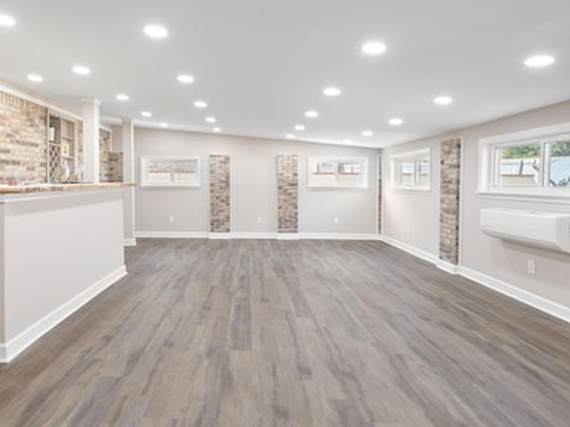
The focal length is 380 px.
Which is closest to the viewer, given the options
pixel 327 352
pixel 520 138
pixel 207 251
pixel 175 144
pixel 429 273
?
pixel 327 352

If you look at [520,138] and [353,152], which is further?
[353,152]

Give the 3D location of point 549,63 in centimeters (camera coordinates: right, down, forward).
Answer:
(184, -108, 291)

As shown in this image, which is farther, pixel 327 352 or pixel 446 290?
pixel 446 290

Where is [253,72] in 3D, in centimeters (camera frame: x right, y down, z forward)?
(-31, -129, 339)

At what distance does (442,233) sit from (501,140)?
1.86 metres

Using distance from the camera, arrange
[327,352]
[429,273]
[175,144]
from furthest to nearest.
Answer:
1. [175,144]
2. [429,273]
3. [327,352]

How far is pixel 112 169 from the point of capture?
819cm

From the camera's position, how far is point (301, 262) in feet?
21.2

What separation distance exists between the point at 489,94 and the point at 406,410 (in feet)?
9.76

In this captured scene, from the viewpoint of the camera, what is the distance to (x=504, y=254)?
196 inches

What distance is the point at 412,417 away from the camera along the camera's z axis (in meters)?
2.29

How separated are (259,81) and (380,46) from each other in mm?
1391

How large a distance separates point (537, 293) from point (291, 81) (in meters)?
3.42

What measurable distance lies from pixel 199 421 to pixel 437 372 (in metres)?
1.65

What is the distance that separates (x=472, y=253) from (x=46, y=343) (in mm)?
5219

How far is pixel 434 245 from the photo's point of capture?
678 centimetres

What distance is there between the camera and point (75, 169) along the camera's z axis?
20.9 ft

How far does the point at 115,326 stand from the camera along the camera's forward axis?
10.9 ft

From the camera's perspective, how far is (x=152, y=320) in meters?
3.51

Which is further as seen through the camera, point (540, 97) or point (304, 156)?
point (304, 156)

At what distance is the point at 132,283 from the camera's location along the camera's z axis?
4744 millimetres

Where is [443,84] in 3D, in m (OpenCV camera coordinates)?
(1.38, -1.16, 3.55)
